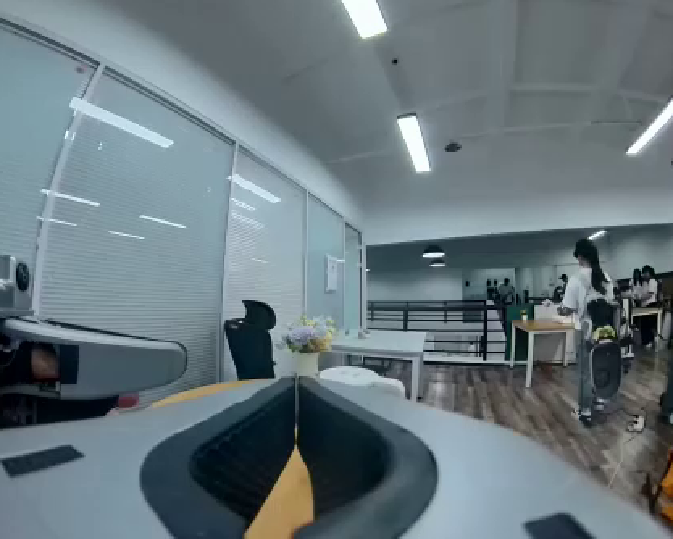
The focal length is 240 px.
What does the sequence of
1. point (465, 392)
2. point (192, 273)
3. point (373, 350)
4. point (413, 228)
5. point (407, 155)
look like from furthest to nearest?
point (413, 228), point (407, 155), point (465, 392), point (373, 350), point (192, 273)

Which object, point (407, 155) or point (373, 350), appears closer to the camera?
point (373, 350)

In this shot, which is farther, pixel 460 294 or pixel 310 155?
pixel 460 294

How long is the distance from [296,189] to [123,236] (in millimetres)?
1748

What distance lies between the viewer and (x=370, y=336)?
242.9 cm

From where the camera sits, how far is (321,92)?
2418 mm

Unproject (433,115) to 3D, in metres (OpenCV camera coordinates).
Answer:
(1.344, -2.028, 2.857)

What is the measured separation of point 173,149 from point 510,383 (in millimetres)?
4059

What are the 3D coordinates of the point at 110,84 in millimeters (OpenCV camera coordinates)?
(-1182, -1001, 764)

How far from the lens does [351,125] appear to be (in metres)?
3.01

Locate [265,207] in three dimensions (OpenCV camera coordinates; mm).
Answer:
(-596, -528, 1958)

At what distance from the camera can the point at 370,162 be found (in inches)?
141.25

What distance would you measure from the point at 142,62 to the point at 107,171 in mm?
809

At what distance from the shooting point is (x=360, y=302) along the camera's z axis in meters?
4.10

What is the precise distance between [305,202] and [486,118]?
2.82 meters

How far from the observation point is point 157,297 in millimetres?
1113

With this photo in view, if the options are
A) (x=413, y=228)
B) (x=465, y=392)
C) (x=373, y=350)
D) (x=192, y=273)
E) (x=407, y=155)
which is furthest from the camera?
(x=413, y=228)

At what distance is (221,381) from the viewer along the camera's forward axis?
1471mm

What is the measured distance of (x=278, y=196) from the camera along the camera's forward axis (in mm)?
2133

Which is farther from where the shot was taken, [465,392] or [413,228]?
[413,228]

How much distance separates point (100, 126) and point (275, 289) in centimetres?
168.9

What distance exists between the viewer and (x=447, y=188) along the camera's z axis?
12.144ft

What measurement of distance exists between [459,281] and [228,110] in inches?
173.79
